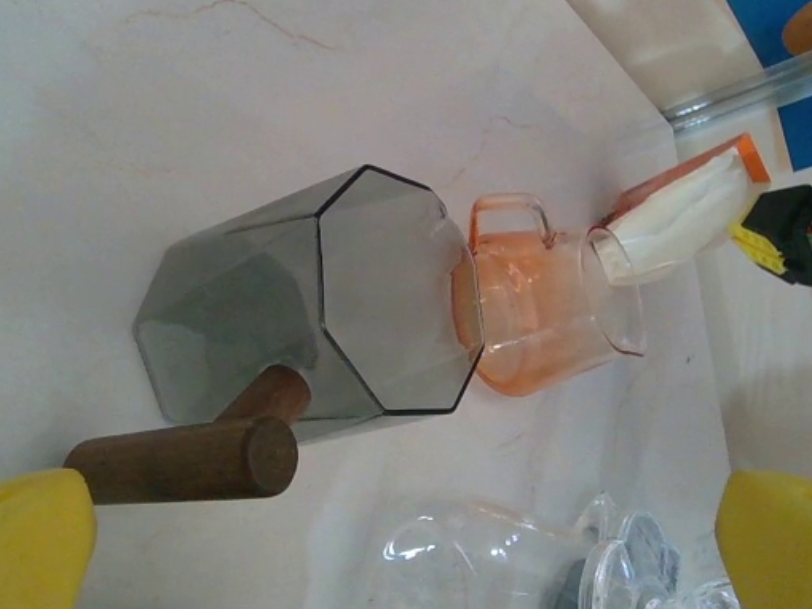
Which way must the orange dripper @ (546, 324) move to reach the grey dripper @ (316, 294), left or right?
left
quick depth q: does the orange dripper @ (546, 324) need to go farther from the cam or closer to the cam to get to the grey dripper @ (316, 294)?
closer
